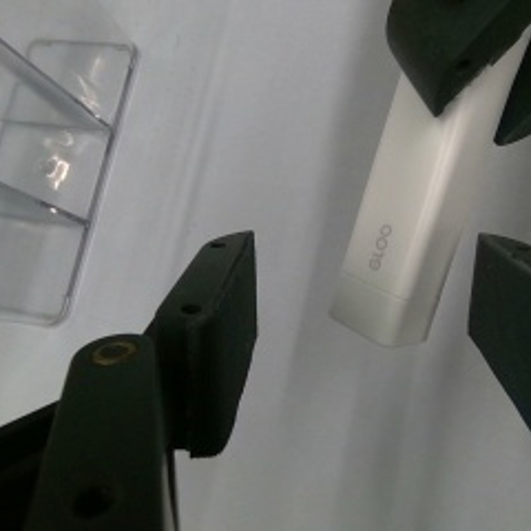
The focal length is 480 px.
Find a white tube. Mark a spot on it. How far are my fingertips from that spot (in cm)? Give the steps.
Where the fingertips would meet: pixel (377, 274), depth ≈ 11.2 cm
White tube: pixel (432, 153), depth ≈ 9.8 cm
Ahead = object depth - fingertip depth = 9.8 - 11.2 = -1.4 cm
Right of the fingertips ≈ 1.0 cm
Down from the fingertips ≈ -2.5 cm
Distance = √(ahead² + right² + down²) = √((-1.4)² + 1.0² + (-2.5)²) = 3.0 cm
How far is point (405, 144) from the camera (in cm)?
10.2
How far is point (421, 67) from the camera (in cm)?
9.0
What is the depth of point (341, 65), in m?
0.193
